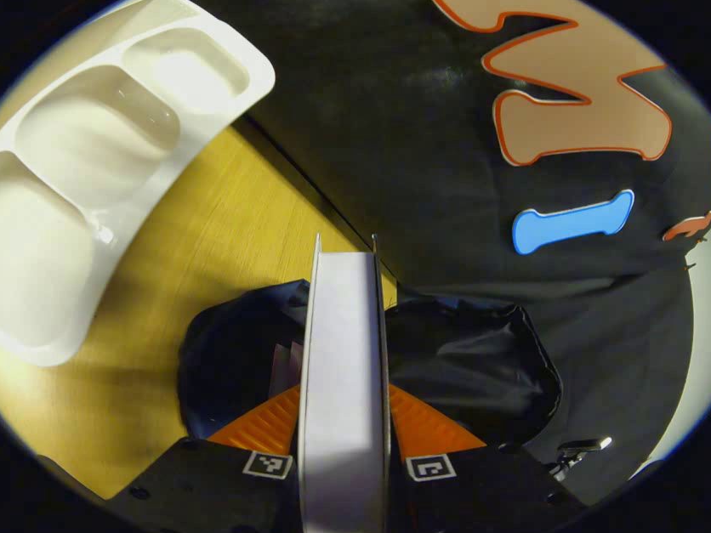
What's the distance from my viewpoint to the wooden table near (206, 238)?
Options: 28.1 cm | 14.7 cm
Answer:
28.1 cm
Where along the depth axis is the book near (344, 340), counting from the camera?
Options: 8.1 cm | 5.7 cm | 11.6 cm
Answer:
11.6 cm
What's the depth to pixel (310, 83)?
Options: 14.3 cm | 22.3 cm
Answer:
22.3 cm
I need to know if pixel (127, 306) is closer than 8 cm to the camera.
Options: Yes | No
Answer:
No
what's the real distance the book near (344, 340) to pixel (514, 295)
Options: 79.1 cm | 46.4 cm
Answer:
79.1 cm
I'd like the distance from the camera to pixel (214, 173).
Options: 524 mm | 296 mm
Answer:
296 mm
